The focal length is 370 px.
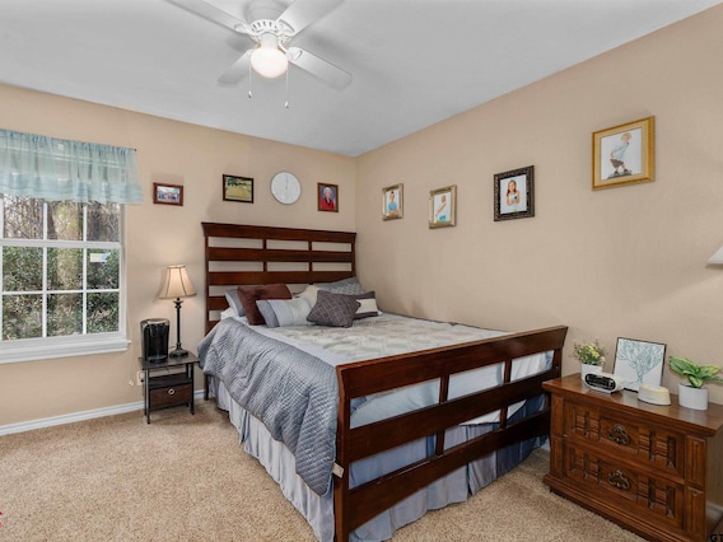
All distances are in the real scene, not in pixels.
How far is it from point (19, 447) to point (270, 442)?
1.88 meters

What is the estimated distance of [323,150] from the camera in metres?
4.29

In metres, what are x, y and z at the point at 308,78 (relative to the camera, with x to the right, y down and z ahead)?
(-0.38, -1.37, 2.65)

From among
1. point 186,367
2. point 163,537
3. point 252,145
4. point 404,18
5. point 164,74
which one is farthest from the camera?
point 252,145

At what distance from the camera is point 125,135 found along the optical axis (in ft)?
10.3

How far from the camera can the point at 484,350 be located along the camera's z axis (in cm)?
205

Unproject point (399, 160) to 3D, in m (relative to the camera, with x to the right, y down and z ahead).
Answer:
(0.38, -1.15, 3.93)

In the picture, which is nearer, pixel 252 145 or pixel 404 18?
pixel 404 18

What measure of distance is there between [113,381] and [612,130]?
163 inches

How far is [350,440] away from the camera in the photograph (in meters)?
1.58

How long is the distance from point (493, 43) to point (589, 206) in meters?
1.19

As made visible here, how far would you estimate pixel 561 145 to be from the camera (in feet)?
8.66

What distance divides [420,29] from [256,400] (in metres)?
2.34

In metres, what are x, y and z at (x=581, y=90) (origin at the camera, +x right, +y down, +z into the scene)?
(1.44, -1.18, 2.54)

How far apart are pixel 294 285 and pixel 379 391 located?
2536 millimetres

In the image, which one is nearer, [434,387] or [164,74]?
[434,387]

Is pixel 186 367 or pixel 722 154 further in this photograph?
pixel 186 367

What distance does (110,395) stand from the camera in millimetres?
3099

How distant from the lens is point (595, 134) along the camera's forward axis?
2.45 meters

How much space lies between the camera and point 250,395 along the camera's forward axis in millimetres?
2302

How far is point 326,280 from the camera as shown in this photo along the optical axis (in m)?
4.23

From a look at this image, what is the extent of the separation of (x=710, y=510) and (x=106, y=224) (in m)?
4.29

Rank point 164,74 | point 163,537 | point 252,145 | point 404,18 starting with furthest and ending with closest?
point 252,145, point 164,74, point 404,18, point 163,537
